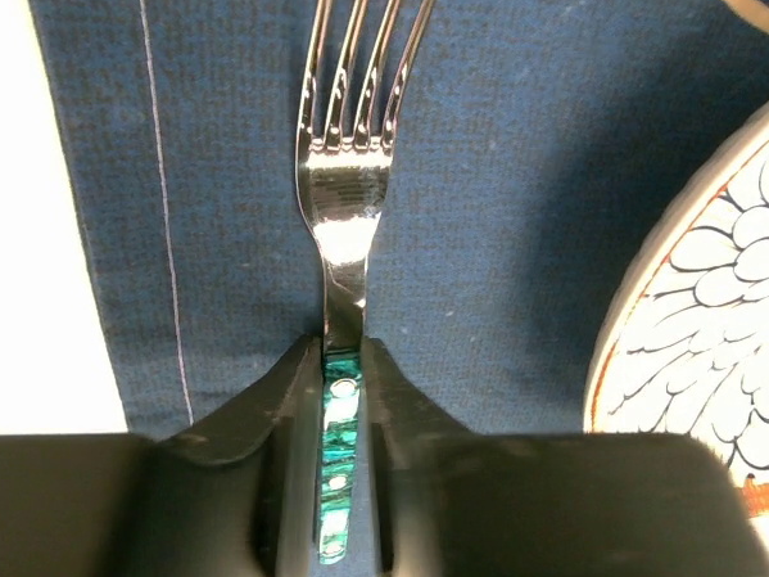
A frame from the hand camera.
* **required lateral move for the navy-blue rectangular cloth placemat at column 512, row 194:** right
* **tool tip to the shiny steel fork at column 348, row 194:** 0.047 meters
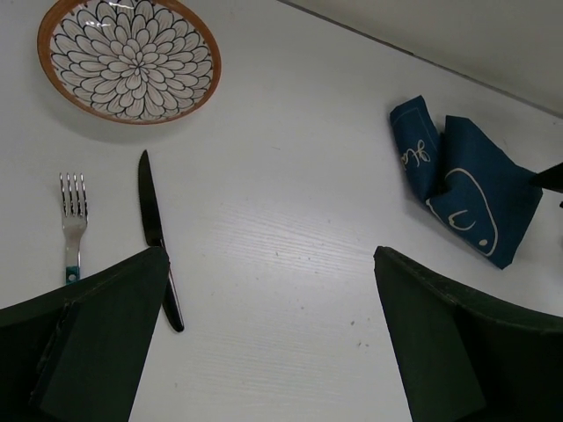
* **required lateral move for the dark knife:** left
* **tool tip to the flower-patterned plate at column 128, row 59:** 0.407 meters
